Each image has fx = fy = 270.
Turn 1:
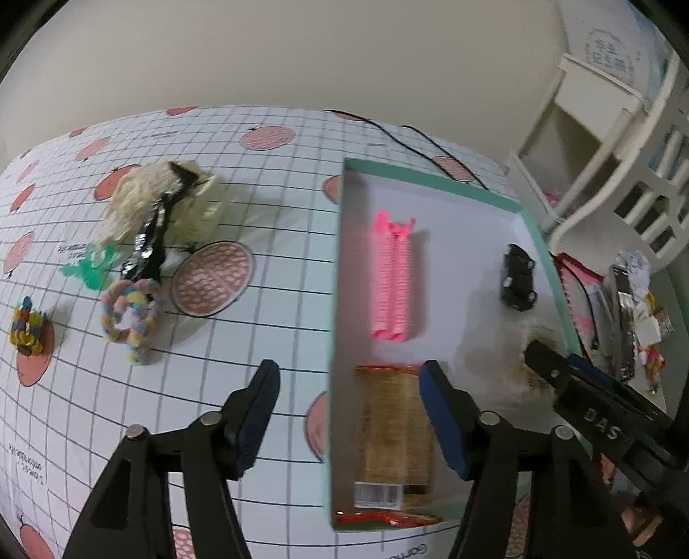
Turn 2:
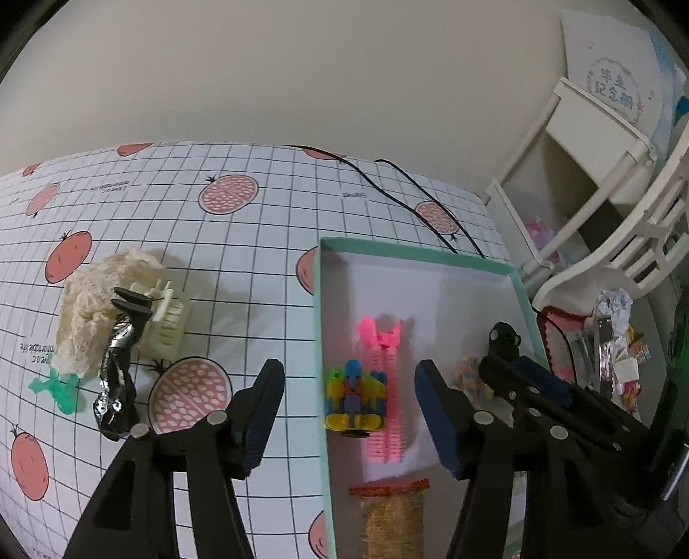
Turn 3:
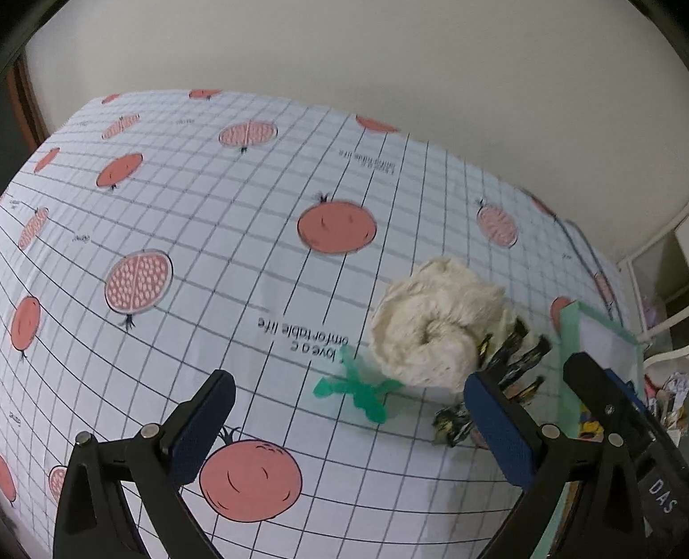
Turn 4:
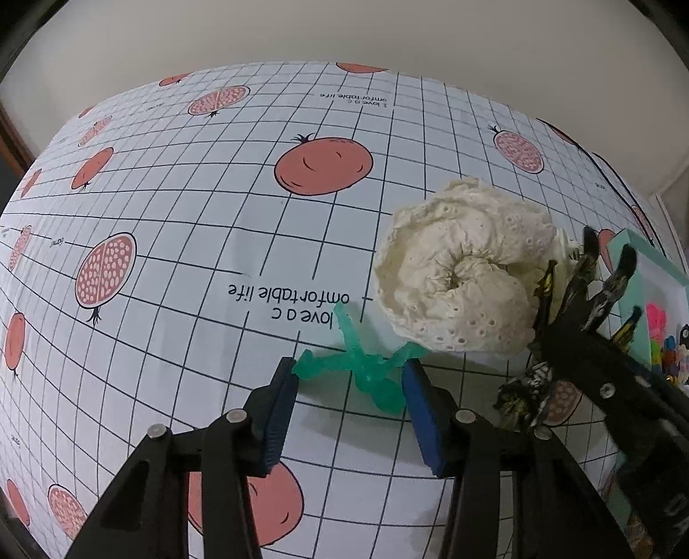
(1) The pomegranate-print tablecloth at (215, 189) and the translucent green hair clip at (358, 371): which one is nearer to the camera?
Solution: The translucent green hair clip
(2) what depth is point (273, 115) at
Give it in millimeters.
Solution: 215 mm
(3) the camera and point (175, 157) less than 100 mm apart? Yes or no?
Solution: No
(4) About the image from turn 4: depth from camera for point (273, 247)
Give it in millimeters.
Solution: 156 mm
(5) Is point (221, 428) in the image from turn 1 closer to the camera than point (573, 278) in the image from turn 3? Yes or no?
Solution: Yes
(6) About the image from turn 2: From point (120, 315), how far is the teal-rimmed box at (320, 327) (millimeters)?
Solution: 142 mm
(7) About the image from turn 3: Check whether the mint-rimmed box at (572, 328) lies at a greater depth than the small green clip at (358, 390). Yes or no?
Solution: Yes
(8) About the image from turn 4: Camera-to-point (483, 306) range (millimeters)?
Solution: 97 mm
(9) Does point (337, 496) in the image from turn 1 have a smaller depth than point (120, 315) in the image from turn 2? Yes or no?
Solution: Yes
